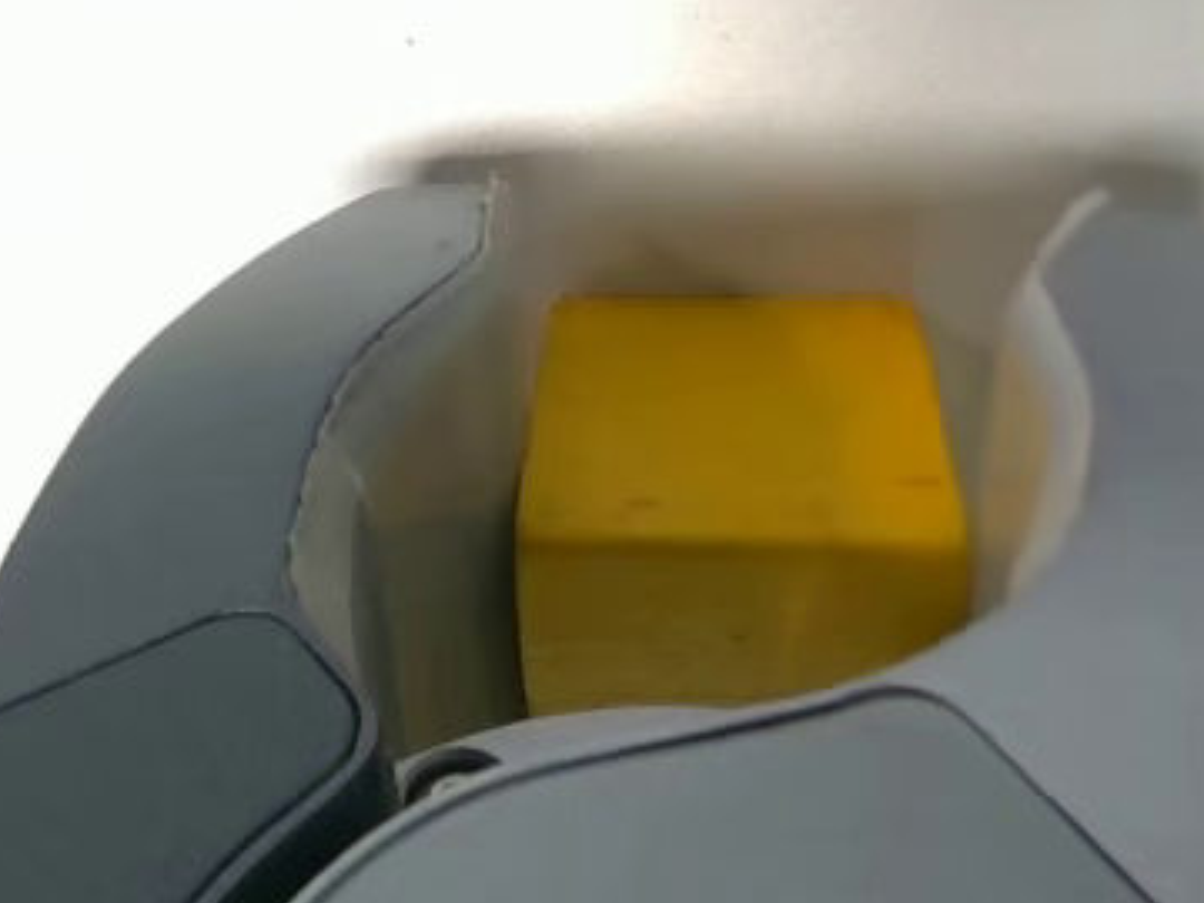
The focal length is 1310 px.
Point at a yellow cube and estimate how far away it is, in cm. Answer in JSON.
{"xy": [740, 496], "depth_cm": 11.6}
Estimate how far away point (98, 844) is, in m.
0.064
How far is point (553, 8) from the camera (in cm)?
12.9
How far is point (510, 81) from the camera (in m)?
0.134
